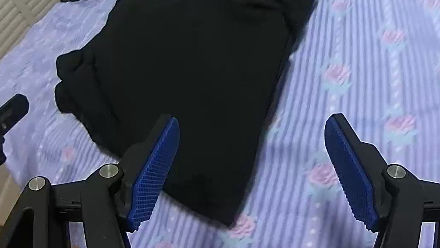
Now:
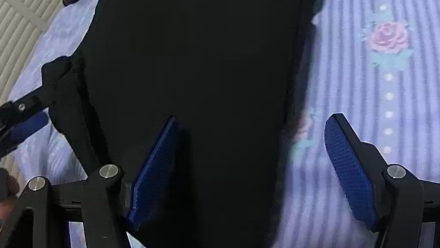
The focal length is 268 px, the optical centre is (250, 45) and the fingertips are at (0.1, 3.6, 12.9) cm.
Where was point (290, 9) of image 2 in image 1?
[277, 48]
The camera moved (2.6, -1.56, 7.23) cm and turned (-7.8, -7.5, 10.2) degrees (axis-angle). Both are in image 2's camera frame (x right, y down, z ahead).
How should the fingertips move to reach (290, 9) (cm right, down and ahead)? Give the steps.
Same point in image 1: (277, 48)
Lens distortion: small
Corrected for the turn = (277, 48) rotated by (7.8, 7.5, -10.2) degrees = (310, 3)
Disparity in x = 310 - 290 = 20 px
Pixels from centre = 310 - 250 = 60 px
Depth = (focal length × move right - pixels from centre × move ahead) / disparity = (268 × 2.6 - 60 × 7.23) / 20 = (696.8 - 433.8) / 20 = 263 / 20 = 13.2 cm
Right of the camera = (x - centre x) × depth / focal length = (290 - 250) × 13.2 / 268 = 2.0 cm
Down from the camera = (y - centre y) × depth / focal length = (9 - 45) × 13.2 / 268 = -1.8 cm
Offset = (right, down, depth) - fingertips = (2.0, -1.8, 13.2) - (0.1, 3.6, 12.9) = (1.9, -5.4, 0.3) cm
If I closed now, would that point be between the fingertips? no
